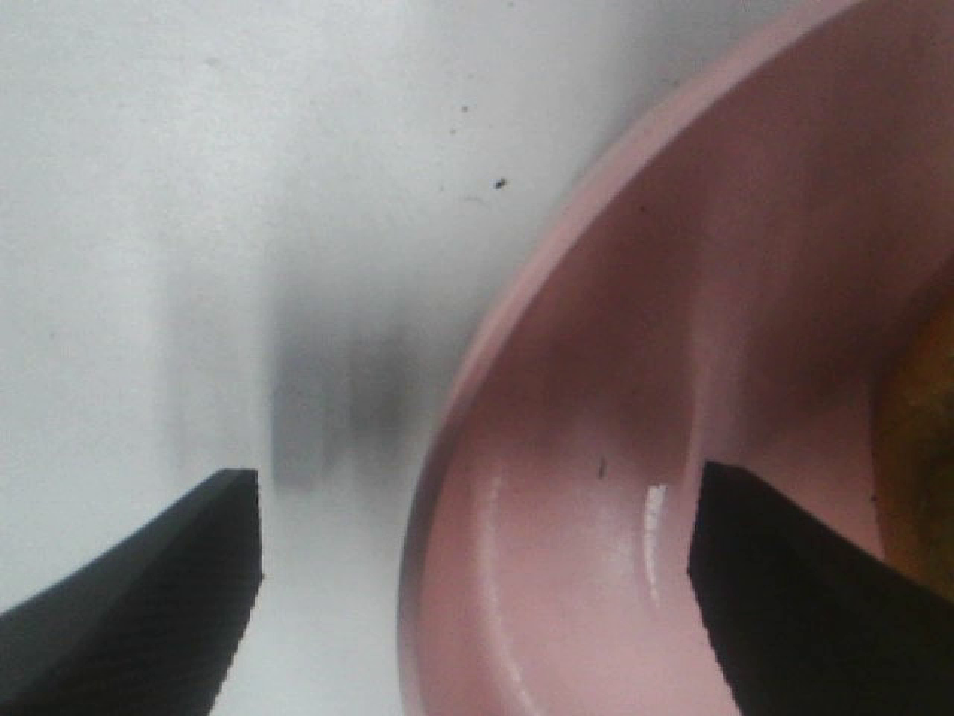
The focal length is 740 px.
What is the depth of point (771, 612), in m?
0.096
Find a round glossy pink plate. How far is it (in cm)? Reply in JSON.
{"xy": [717, 305], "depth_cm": 12.4}
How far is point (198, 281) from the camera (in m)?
0.126
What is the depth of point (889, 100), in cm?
11.0
